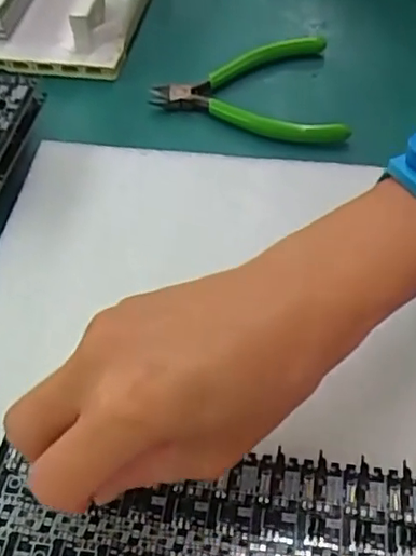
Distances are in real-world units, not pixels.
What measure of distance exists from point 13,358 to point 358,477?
0.15 m

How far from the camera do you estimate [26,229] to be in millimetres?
326

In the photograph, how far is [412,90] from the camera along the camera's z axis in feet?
1.42

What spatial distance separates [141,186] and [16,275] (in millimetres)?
81

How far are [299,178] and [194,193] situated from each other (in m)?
0.06

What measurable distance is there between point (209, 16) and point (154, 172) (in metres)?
0.18

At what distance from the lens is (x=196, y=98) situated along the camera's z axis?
39.1cm

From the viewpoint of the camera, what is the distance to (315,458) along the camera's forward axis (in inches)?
9.34

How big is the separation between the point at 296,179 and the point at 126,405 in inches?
7.65

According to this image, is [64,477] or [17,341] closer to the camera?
[64,477]

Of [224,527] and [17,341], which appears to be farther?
[17,341]

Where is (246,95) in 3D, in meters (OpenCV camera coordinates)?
(0.024, -0.112, 0.407)

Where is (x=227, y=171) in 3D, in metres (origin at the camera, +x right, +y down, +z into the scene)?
(0.011, -0.056, 0.346)

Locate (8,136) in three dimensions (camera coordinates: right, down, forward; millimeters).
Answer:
(-100, -70, 333)

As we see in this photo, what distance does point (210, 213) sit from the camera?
1.095 feet

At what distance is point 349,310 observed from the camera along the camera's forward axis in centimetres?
20.1

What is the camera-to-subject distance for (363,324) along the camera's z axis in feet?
0.67

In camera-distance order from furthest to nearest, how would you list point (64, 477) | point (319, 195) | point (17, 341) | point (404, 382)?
point (319, 195) > point (17, 341) > point (404, 382) > point (64, 477)

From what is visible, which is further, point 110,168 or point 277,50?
point 277,50

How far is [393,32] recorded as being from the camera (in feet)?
1.48

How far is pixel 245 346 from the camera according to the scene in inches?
7.32

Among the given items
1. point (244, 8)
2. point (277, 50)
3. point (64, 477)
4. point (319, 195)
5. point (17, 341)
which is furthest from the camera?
point (244, 8)

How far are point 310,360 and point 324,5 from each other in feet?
1.15
